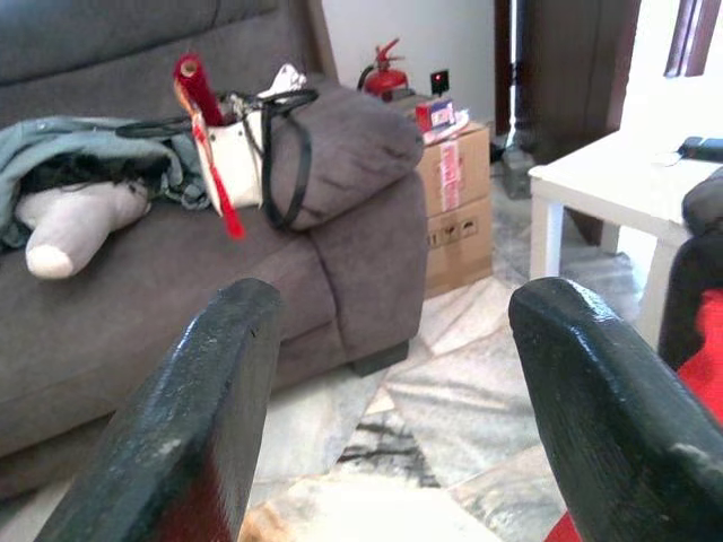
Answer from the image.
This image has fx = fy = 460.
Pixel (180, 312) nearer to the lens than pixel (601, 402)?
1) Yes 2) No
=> 2
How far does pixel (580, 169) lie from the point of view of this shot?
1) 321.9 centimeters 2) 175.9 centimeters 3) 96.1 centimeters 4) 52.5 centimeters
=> 3
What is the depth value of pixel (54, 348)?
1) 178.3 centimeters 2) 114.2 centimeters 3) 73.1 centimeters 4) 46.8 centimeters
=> 3
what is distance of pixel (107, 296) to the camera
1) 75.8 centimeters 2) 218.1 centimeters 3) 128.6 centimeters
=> 1
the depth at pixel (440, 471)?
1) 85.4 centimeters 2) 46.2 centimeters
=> 1
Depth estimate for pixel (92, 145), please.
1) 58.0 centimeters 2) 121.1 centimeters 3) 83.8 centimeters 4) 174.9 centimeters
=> 3
